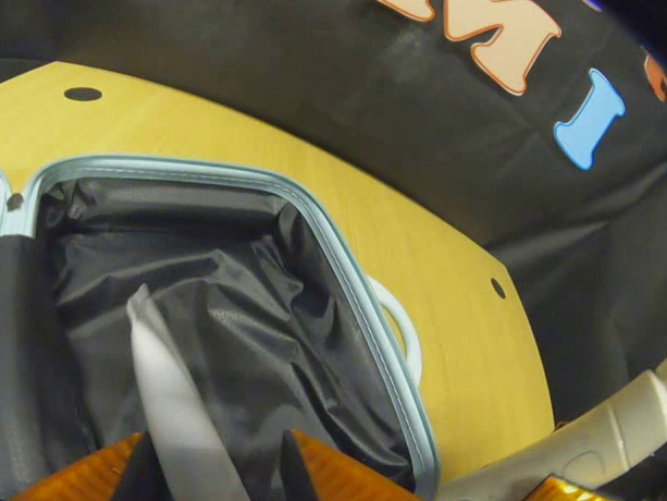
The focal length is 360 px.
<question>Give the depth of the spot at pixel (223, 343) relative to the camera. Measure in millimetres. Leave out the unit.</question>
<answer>224</answer>
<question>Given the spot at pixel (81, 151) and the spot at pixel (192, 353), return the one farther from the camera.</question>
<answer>spot at pixel (81, 151)</answer>
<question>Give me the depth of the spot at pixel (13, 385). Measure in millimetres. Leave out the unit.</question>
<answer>79</answer>
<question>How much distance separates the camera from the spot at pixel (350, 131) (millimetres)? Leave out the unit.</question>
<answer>560</answer>
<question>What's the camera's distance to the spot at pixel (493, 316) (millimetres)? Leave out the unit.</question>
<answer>590</answer>
